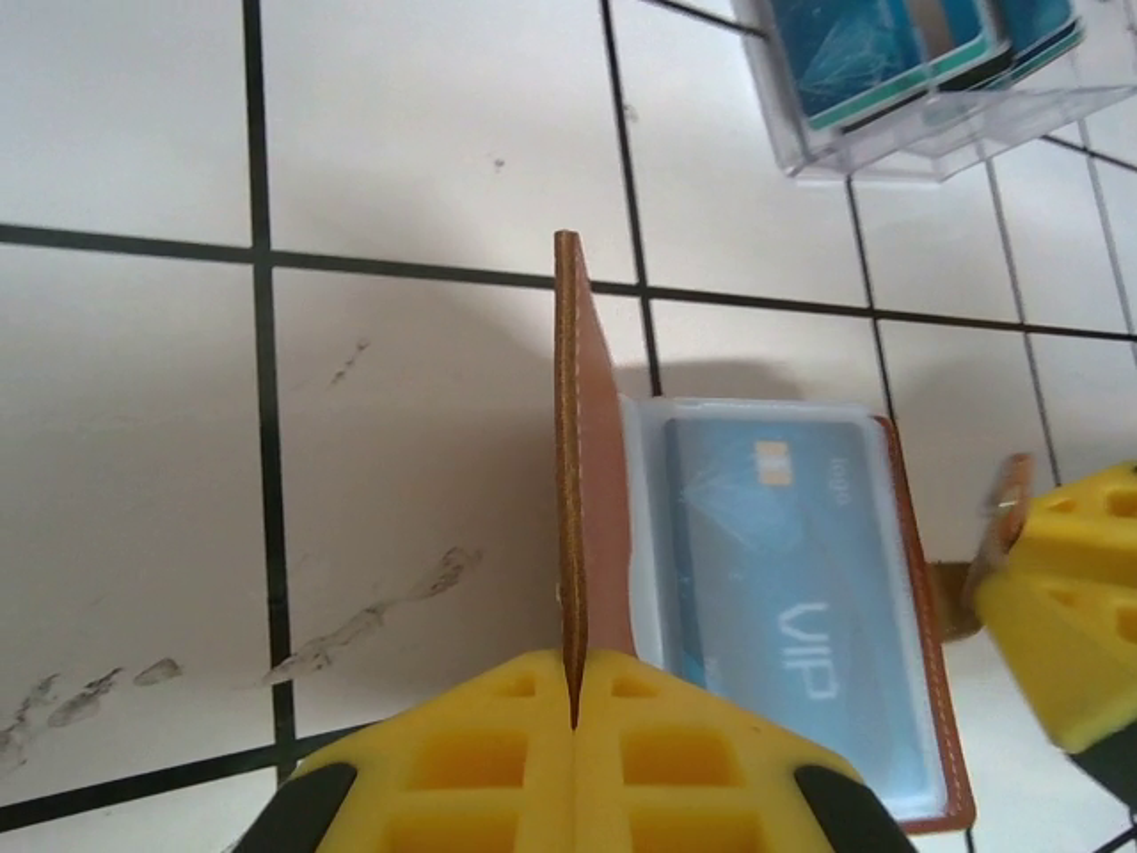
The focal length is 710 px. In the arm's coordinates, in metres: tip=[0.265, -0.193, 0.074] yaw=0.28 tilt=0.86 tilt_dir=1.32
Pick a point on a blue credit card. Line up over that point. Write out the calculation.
Blue credit card: at (795, 631)
Going straight down, the gripper lands at: (416, 656)
Offset right in the image ~ 0.075 m
Offset up in the image ~ 0.005 m
Image right, in the arm's axes = (cos(yaw), sin(yaw)) = (cos(0.28), sin(0.28)) = (0.961, 0.276)
Image up, in the arm's axes = (-sin(yaw), cos(yaw)) = (-0.276, 0.961)
Move = offset right * image right + offset up * image up = 0.075 * (0.961, 0.276) + 0.005 * (-0.276, 0.961) = (0.071, 0.026) m
New position = tip + move = (0.265, -0.193) + (0.071, 0.026) = (0.336, -0.167) m
Length of the move = sqrt(0.071**2 + 0.026**2) = 0.076 m
Lined up to begin with (within 0.02 m)? 0.076 >= 0.02, so no
